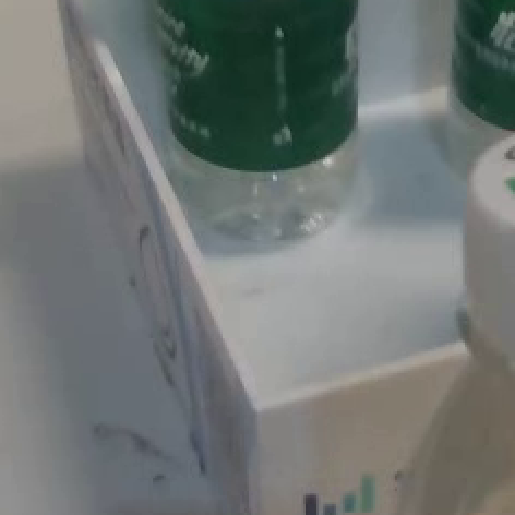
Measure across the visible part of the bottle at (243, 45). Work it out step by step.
Actual size ≈ 5.6 cm
Edges: (162, 45), (354, 45)
Size in the image = 354 - 162 = 192 px
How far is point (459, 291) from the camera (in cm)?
41.6
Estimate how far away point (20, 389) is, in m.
0.387
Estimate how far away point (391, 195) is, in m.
0.449
